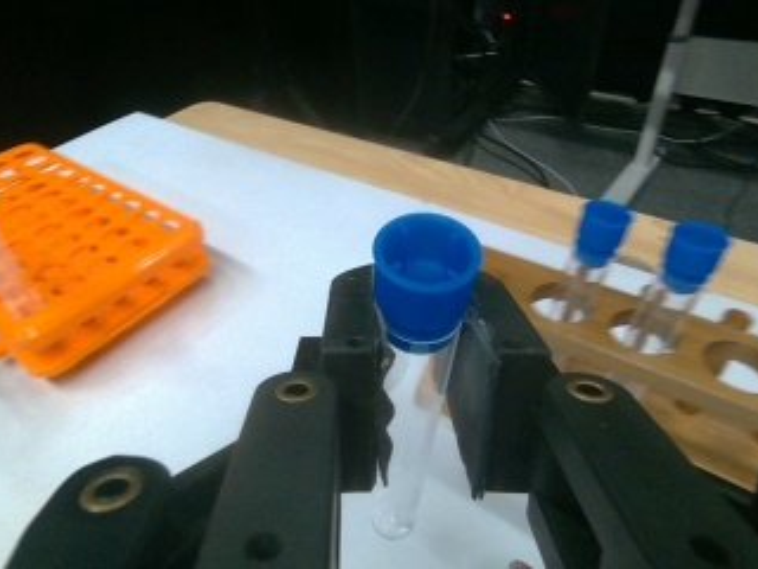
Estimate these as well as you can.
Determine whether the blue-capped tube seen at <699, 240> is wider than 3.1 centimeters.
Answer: no
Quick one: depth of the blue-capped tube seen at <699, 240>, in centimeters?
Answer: 15.6 centimeters, roughly.
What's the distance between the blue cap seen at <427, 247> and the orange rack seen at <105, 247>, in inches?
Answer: That's roughly 11.7 inches.
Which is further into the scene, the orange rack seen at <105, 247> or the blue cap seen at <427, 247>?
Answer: Probably the orange rack.
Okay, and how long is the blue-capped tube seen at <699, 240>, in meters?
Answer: Probably 0.046 meters.
